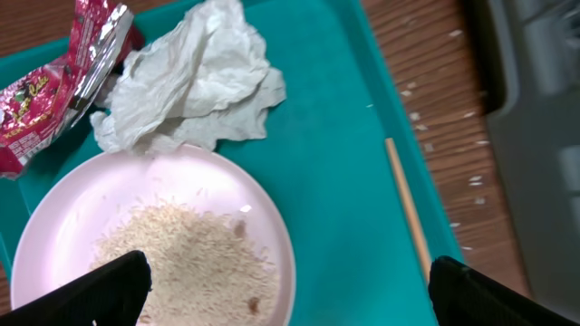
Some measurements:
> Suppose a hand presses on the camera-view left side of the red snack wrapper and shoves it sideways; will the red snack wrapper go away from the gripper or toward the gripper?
Toward the gripper.
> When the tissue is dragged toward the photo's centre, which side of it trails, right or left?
Left.
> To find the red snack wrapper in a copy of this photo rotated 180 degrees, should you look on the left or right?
Right.
